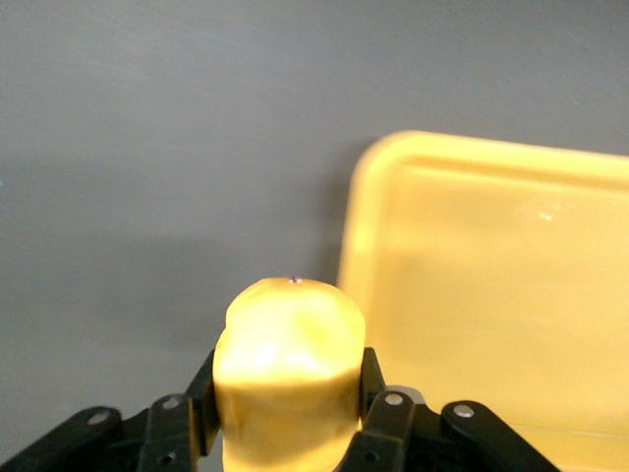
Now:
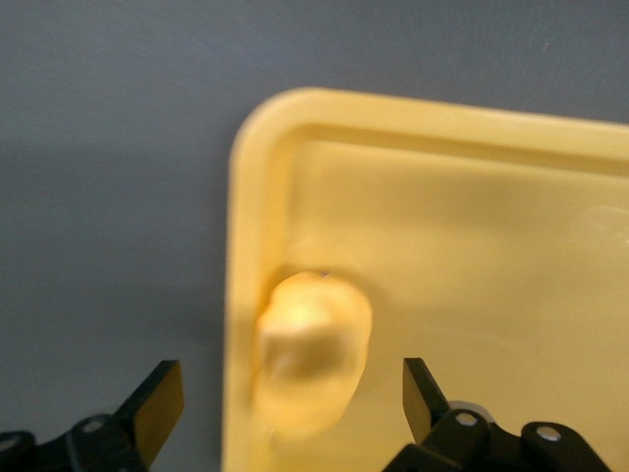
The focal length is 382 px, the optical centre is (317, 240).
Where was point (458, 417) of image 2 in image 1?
on the gripper
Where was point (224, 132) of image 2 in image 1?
[342, 158]
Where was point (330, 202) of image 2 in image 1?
[417, 211]
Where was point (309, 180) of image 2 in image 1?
[403, 195]
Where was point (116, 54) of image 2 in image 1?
[267, 101]
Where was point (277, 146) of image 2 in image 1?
[390, 171]
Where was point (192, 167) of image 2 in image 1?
[314, 184]
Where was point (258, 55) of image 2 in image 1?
[373, 104]
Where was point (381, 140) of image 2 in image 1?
[460, 166]
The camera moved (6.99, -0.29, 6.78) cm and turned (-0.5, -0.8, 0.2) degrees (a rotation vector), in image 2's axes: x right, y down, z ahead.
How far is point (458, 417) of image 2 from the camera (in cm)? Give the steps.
Match in image 1: it moves with the camera, so can't triangulate
Estimated depth ≈ 10.7 cm
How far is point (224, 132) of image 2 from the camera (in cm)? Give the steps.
Match in image 1: (342, 158)
Lens distortion: small
Corrected for the turn = (342, 158) rotated by (0.5, 0.8, -0.2) degrees = (347, 154)
Disparity in x = 347 - 224 = 123 px
Pixels from centre = 347 - 317 = 30 px
Depth = (focal length * move right - pixels from centre * move ahead) / disparity = (382 * 6.99 - 30 * 6.78) / 123 = (2670.18 - 203.4) / 123 = 2466.78 / 123 = 20.1 cm
